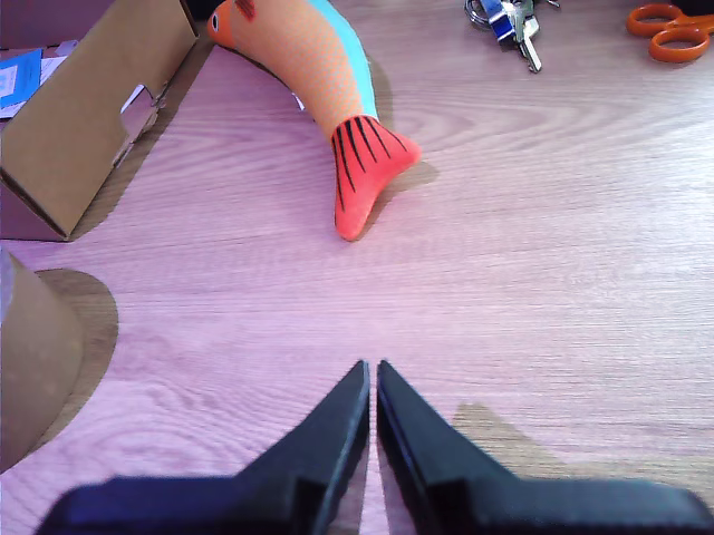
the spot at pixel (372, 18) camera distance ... 13.9 inches
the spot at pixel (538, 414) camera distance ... 7.5 inches
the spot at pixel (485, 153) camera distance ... 10.6 inches
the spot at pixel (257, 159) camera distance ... 11.5 inches
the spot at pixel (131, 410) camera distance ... 8.5 inches
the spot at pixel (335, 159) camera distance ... 10.3 inches
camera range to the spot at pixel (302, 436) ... 3.6 inches
